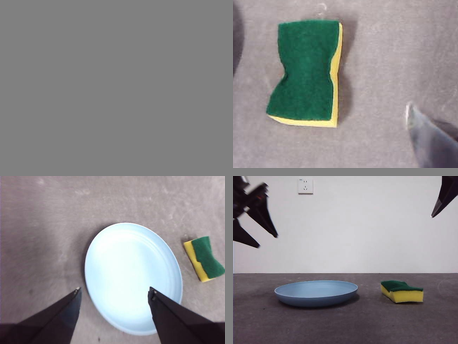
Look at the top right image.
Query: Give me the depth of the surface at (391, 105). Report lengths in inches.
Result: Around 12.0 in.
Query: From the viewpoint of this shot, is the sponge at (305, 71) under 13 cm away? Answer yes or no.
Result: no
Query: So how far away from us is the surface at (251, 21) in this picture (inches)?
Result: 14.8 in.
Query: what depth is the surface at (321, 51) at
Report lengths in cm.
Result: That's 30.1 cm.
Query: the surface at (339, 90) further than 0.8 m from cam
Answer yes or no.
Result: no
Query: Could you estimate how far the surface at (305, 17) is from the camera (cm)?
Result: I'd say 35.5 cm.
